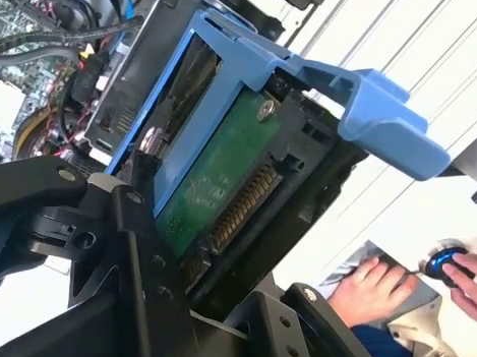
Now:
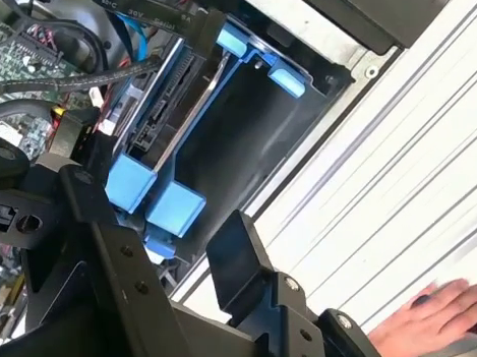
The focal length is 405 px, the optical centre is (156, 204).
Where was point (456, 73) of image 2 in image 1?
[389, 42]
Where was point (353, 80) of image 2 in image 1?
[284, 29]
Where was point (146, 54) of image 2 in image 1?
[132, 15]
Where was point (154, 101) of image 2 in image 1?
[138, 49]
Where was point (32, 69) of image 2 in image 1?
hidden
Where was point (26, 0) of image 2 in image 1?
out of view
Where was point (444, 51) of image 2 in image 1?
[379, 23]
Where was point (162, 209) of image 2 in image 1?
hidden
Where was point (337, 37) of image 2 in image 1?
out of view
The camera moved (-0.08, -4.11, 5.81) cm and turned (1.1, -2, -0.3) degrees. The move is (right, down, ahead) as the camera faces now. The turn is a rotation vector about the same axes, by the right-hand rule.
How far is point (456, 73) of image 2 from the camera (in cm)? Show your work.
Same point in image 1: (389, 42)
Lens distortion: small
Without the rotation = (389, 42) rotated by (-1.1, 2, 0.3) degrees = (407, 49)
Shift in x = 407 - 456 = -49 px
Pixels from centre = 407 - 156 = 251 px
Depth = (focal length × move right - pixels from centre × move ahead) / shift = (405 × (-0.08) - 251 × 5.81) / (-49) = (-32.4 - 1458.31) / (-49) = -1490.71 / (-49) = 30.4 cm
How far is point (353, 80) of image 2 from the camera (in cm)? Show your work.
Same point in image 1: (284, 29)
Lens distortion: small
Without the rotation = (284, 29) rotated by (-1.1, 2, 0.3) degrees = (300, 37)
Shift in x = 300 - 353 = -53 px
Pixels from centre = 300 - 156 = 144 px
Depth = (focal length × move right - pixels from centre × move ahead) / shift = (405 × (-0.08) - 144 × 5.81) / (-53) = (-32.4 - 836.64) / (-53) = -869.04 / (-53) = 16.4 cm
